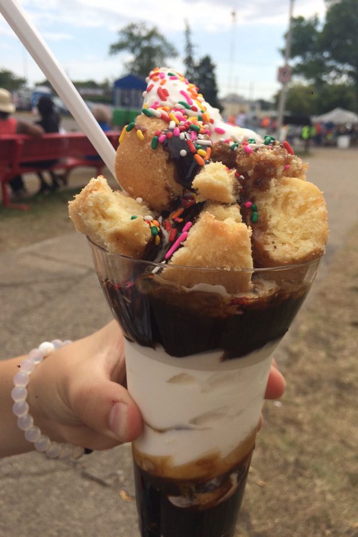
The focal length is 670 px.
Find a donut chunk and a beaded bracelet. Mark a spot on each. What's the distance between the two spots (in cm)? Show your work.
Donut chunk: at (146, 166), depth ≈ 28.7 cm
Beaded bracelet: at (23, 405), depth ≈ 36.6 cm
Difference in the image plane ≈ 13.8 cm
Depth difference = 36.6 − 28.7 = 7.9 cm
Total distance = √(difference in the image plane² + depth difference²) = √(13.8² + 7.9²) = 15.9 cm
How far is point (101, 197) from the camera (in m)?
0.27
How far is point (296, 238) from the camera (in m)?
0.27
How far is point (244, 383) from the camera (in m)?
0.30
